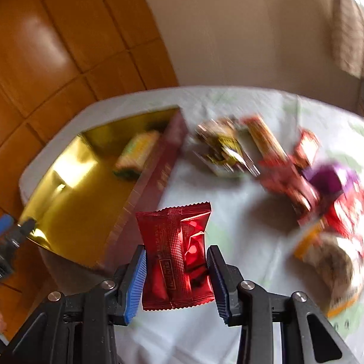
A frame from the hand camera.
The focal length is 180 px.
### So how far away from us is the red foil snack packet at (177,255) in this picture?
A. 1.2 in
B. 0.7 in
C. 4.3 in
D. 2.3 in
C

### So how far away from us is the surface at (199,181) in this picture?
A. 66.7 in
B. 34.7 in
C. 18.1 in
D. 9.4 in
D

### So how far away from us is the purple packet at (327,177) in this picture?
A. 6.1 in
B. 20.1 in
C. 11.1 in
A

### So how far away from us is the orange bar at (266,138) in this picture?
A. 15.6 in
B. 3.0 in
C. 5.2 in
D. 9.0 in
D

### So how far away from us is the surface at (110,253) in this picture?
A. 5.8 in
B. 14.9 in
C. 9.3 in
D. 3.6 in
A

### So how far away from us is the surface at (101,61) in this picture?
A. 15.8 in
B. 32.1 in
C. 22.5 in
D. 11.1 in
B

